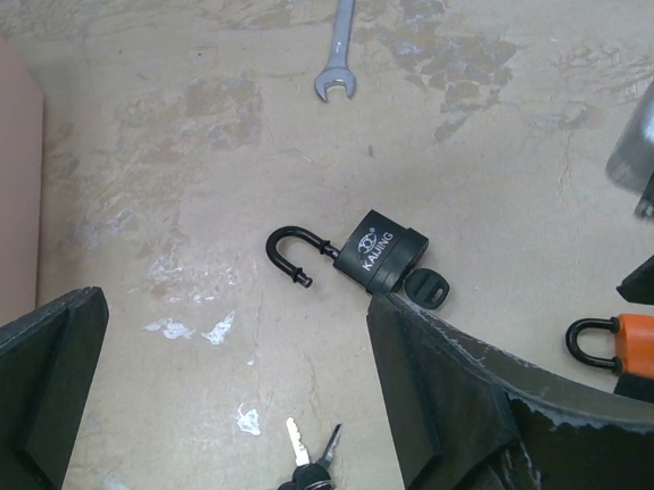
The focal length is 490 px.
Query: Hauling the black padlock seen at (383, 250) over to the orange-and-black padlock seen at (647, 333), which side of the black padlock seen at (383, 250) is the leading side, left or right?
A) left
B) right
Result: B)
Query: To separate the orange-and-black padlock seen at (647, 333) from the thin key seen at (303, 461) by inserting the gripper between them, on which side of the orange-and-black padlock seen at (647, 333) does it enter in the image, right or left?
A) right
B) left
Result: B)
